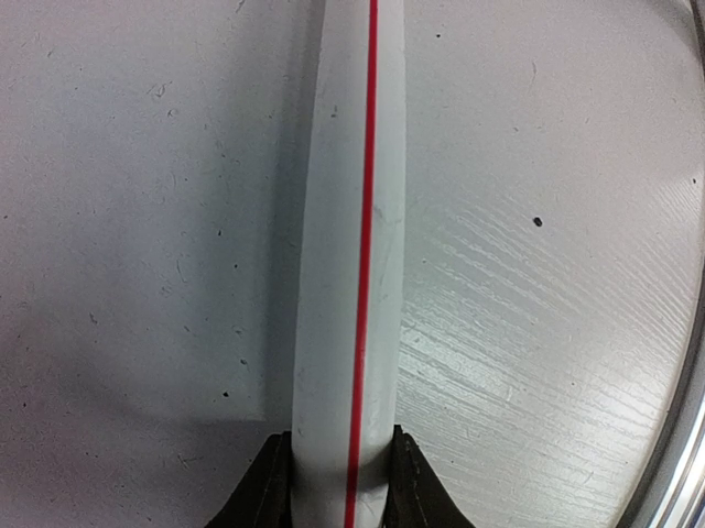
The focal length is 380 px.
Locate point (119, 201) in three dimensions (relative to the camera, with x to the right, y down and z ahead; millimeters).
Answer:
(-65, -16, 95)

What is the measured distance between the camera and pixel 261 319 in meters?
0.099

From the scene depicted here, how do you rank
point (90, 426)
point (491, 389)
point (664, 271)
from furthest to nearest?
point (664, 271), point (491, 389), point (90, 426)

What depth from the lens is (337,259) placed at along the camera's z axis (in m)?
0.091

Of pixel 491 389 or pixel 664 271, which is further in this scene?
pixel 664 271

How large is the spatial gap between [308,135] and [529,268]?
0.084m

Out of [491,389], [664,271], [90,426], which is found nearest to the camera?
[90,426]

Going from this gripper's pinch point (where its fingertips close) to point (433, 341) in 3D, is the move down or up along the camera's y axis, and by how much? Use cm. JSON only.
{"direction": "up", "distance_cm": 2.7}

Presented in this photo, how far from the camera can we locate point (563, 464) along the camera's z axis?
0.111m

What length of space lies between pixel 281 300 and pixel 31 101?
113mm

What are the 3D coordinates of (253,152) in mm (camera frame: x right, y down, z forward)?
(-26, -30, 104)

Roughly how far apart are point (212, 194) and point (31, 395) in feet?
0.283

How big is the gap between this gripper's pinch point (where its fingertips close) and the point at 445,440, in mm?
34

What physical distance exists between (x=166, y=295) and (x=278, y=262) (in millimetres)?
33

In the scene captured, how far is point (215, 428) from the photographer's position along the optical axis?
0.093 m

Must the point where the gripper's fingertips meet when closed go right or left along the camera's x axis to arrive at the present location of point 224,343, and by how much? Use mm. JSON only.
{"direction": "left", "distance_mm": 32}

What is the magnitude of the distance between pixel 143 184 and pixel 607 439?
19.5cm

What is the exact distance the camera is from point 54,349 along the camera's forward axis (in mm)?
86

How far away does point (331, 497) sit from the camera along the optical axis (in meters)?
0.079

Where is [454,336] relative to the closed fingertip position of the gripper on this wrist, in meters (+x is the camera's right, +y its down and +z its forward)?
(0.033, -0.028, 0.015)

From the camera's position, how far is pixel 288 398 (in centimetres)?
9.8

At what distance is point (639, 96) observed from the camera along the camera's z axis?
14.5cm

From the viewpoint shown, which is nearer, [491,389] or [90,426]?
[90,426]

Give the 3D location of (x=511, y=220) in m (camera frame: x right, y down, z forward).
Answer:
(0.057, -0.012, 0.117)

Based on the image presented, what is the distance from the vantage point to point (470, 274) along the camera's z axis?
112 mm

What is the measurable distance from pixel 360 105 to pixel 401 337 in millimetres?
66

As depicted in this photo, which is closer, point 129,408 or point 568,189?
point 129,408
